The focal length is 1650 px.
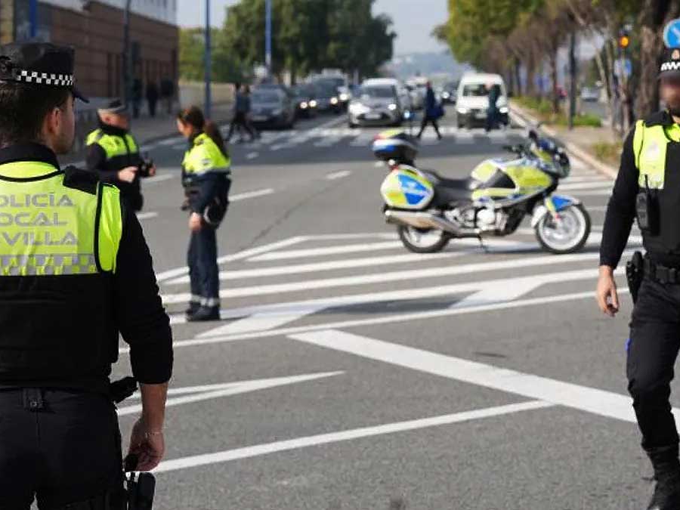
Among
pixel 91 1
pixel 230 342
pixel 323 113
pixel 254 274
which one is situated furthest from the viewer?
pixel 323 113

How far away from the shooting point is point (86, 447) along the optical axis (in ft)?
12.0

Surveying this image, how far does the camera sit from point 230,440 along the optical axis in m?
7.67

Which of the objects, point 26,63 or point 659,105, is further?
point 659,105

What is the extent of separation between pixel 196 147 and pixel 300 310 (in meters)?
1.52

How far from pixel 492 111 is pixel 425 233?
1451 inches

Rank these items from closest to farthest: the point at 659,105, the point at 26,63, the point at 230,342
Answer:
the point at 26,63 < the point at 230,342 < the point at 659,105

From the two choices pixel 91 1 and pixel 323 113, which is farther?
pixel 323 113

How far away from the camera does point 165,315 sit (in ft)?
12.9

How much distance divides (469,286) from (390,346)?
348 centimetres

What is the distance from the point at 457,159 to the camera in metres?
37.1

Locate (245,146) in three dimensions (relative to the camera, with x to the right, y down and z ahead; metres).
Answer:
(-2.65, -3.05, 46.14)

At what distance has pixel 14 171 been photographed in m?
3.72

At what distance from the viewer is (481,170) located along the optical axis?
55.8 ft

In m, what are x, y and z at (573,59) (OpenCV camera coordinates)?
(7.37, -6.17, 52.16)

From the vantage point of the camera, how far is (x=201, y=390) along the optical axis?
9.06m

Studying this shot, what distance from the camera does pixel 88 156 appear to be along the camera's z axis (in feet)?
38.7

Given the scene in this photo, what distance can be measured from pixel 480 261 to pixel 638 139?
9.83 metres

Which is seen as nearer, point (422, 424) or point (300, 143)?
point (422, 424)

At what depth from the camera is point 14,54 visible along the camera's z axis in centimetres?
370

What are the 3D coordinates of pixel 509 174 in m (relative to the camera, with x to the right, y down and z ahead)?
(1.72, -0.81, 16.74)

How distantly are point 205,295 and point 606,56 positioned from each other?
4248 cm

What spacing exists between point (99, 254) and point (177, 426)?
4359mm
